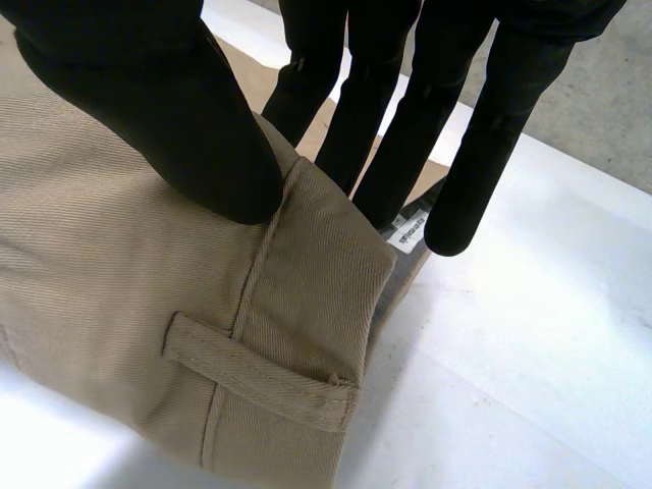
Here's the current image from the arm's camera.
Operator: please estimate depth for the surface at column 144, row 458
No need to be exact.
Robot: 14 cm
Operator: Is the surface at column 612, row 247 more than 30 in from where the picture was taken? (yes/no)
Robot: no
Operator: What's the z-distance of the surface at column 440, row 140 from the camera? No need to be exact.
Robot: 48 cm
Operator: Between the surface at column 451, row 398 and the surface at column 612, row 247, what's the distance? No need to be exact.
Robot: 30 cm
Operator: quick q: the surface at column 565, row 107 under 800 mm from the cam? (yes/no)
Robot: yes
